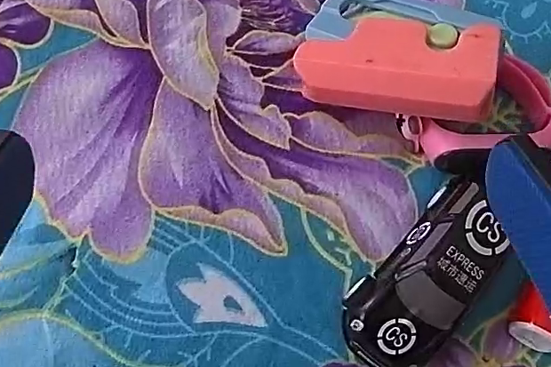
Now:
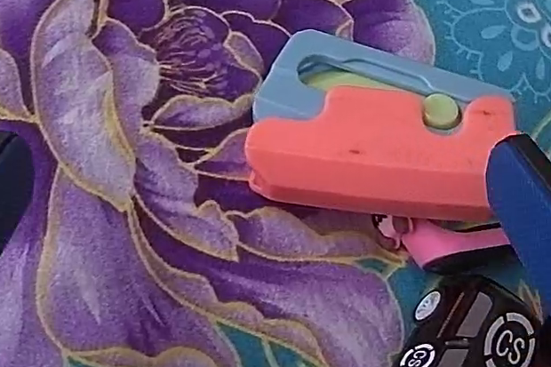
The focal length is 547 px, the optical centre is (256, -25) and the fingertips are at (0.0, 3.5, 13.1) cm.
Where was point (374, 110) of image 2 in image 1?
[390, 33]
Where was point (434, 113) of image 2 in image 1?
[437, 36]
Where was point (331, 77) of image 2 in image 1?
[366, 13]
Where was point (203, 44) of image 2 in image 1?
out of view
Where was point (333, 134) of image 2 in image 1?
[357, 50]
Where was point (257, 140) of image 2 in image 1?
[301, 54]
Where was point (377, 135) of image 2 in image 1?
[389, 50]
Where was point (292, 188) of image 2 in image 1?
[325, 89]
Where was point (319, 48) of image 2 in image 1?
out of view
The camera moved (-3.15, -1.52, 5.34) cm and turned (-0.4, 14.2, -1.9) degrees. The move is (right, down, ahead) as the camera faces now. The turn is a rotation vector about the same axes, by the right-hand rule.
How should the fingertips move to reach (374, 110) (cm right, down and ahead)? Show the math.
Same point in image 1: (390, 33)
Lens distortion: small
With the camera's turn undone = (390, 33) rotated by (0.4, -14.2, 1.9) degrees = (250, 30)
Shift in x = 250 - 374 = -124 px
Pixels from centre = 250 - 256 = -6 px
Depth = (focal length * move right - pixels from centre * move ahead) / shift = (547 * (-3.15) - (-6) * 5.34) / (-124) = (-1723.05 - (-32.04)) / (-124) = -1691.01 / (-124) = 13.6 cm
Right of the camera: about 3.0 cm
Down from the camera: about 3.5 cm
Offset = (right, down, depth) - fingertips = (3.0, 3.5, 13.6) - (0.0, 3.5, 13.1) = (3.0, 0.0, 0.5) cm
Between the fingers? maybe
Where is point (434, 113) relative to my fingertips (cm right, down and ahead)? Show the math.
Same point in image 1: (437, 36)
Lens distortion: large, but it has little effect on this depth
With the camera's turn undone = (437, 36) rotated by (0.4, -14.2, 1.9) degrees = (293, 33)
Shift in x = 293 - 434 = -141 px
Pixels from centre = 293 - 256 = 37 px
Depth = (focal length * move right - pixels from centre * move ahead) / shift = (547 * (-3.15) - 37 * 5.34) / (-141) = (-1723.05 - 197.58) / (-141) = -1920.63 / (-141) = 13.6 cm
Right of the camera: about 4.7 cm
Down from the camera: about 3.7 cm
Offset = (right, down, depth) - fingertips = (4.7, 3.7, 13.6) - (0.0, 3.5, 13.1) = (4.7, 0.2, 0.5) cm
Between the fingers? maybe
